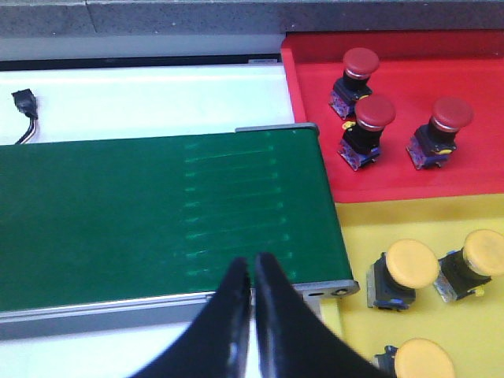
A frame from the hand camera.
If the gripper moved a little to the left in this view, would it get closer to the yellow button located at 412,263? no
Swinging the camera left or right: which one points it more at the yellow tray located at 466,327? right
